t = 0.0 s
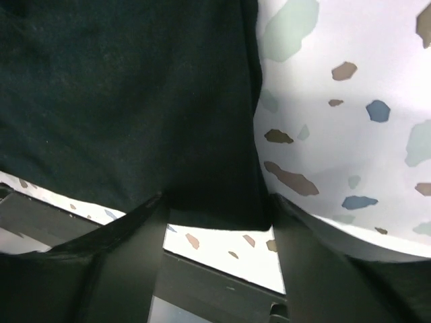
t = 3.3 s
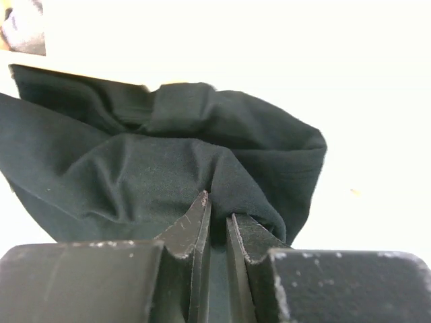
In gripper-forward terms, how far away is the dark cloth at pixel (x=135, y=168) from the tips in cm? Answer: 1.6 centimeters
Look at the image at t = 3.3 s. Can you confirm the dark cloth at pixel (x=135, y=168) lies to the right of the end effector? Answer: Nope
